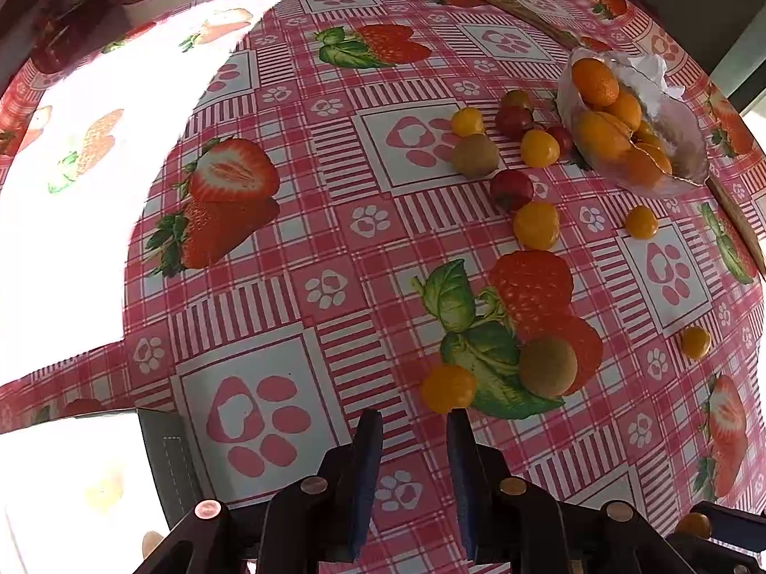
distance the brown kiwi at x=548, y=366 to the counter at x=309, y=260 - 11.5 centimetres
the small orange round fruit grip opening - 2.2 centimetres
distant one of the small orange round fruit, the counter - the counter
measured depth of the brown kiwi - 13.6 centimetres
